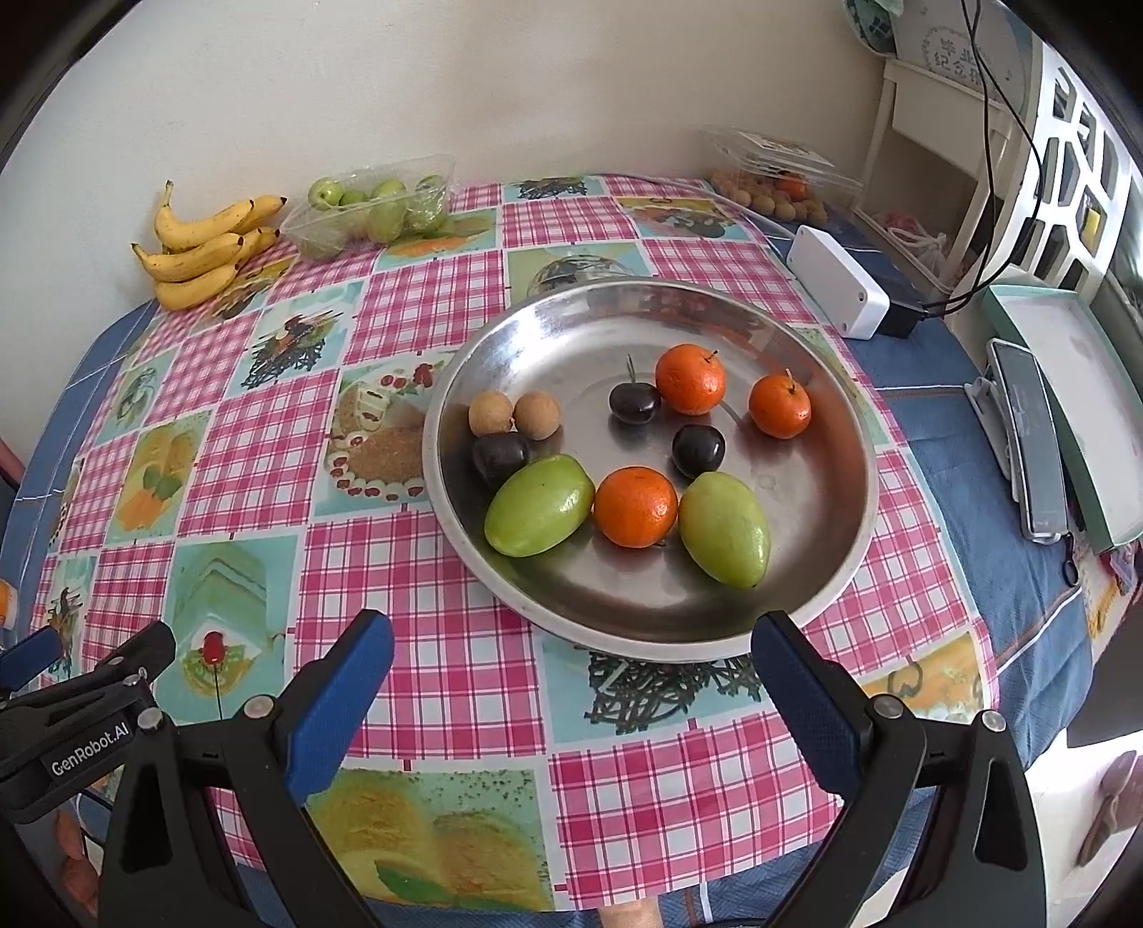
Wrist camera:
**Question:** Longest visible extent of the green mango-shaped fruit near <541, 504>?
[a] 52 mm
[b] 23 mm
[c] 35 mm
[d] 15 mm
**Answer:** a

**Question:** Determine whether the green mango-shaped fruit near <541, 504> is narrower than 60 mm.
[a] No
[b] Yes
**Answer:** b

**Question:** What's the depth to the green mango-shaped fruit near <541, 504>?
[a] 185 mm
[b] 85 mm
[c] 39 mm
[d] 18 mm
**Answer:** a

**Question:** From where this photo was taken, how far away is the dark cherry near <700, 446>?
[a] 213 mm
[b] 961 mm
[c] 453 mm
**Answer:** a

